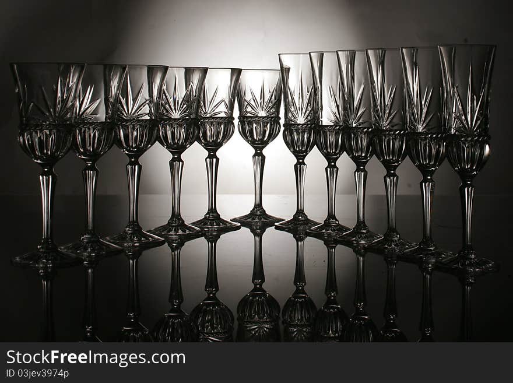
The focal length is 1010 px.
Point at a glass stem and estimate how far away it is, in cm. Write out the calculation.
Pixel: (47, 205)
Edge pixels: (47, 249), (48, 165)
Span in pixels = sqrt((48 - 47)**2 + (249 - 165)**2) = 84 px
Actual span ~ 8.3 cm
Distance = focal length * actual span / span in pixels = 1010 * 8.3 / 84 = 99.8 cm
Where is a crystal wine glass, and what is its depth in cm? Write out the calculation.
Pixel: (467, 130)
Edge pixels: (465, 45), (470, 272)
Span in pixels = sqrt((470 - 465)**2 + (272 - 45)**2) = 227 px
Actual span ~ 21.9 cm
Distance = focal length * actual span / span in pixels = 1010 * 21.9 / 227 = 97.4 cm
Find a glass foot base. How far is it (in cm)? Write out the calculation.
Pixel: (46, 259)
Edge pixels: (11, 259), (81, 259)
Span in pixels = 81 - 11 = 70 px
Actual span ~ 6.8 cm
Distance = focal length * actual span / span in pixels = 1010 * 6.8 / 70 = 98.1 cm
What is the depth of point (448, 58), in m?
0.978
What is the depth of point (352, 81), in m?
1.091
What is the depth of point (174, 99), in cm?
113.3
